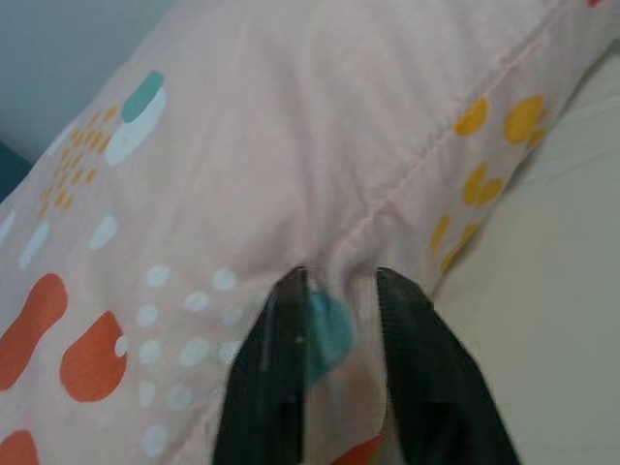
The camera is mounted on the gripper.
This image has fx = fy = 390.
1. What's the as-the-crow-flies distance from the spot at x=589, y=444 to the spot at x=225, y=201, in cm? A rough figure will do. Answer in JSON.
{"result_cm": 14}
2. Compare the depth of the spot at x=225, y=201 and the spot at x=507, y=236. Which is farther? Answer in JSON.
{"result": "spot at x=507, y=236"}
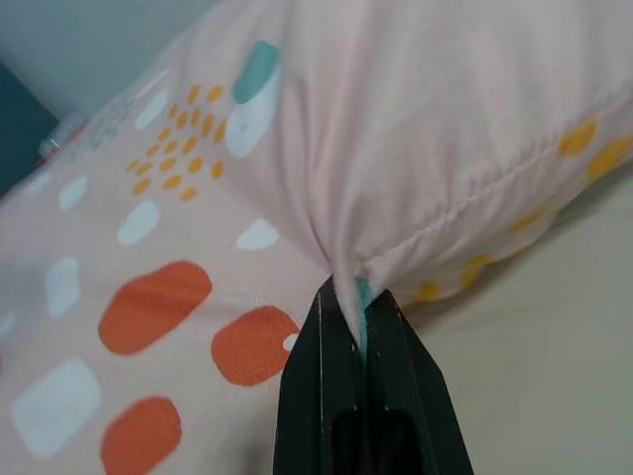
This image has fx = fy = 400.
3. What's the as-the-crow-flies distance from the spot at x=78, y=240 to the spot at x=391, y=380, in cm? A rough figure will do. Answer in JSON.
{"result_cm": 16}
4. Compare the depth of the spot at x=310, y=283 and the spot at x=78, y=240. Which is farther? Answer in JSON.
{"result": "spot at x=78, y=240"}
